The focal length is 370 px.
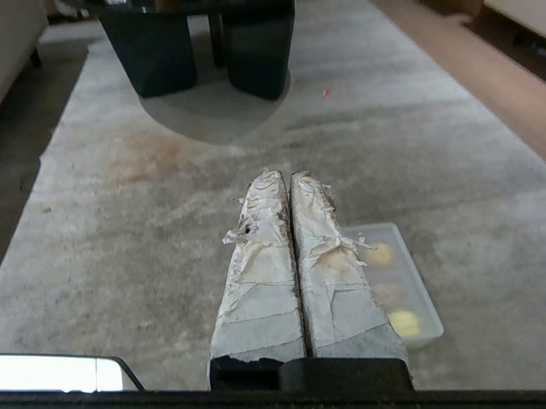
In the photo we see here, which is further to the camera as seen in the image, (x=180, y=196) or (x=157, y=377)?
(x=180, y=196)

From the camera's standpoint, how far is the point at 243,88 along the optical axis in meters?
1.426

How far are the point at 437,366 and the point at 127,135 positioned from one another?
1.128 metres

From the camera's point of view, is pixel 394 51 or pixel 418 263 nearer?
pixel 418 263

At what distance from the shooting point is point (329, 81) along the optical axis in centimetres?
147.9

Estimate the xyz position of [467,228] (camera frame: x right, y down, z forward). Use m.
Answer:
(0.490, 0.060, 0.953)

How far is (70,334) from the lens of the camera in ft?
2.502

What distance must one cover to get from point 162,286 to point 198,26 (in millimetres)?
1445

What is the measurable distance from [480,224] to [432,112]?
513 mm

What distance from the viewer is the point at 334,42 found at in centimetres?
173.7

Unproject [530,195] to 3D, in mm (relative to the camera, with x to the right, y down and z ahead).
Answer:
(703, -25, 1035)

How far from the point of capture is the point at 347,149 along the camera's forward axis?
1.177m

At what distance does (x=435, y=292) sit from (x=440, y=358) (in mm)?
147

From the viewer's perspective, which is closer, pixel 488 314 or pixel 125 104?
pixel 488 314

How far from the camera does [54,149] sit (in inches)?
47.72

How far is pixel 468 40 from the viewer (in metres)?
1.714

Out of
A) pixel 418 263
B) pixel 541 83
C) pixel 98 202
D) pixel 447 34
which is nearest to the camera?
pixel 418 263

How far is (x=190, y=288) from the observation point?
0.837 metres

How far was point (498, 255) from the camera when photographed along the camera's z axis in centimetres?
89.3

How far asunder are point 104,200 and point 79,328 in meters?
0.394

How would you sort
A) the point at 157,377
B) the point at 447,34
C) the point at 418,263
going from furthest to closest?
1. the point at 447,34
2. the point at 418,263
3. the point at 157,377

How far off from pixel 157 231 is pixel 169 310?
23.9 cm

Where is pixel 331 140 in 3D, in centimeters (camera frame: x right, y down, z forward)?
(18.9, -20.6, 120.7)
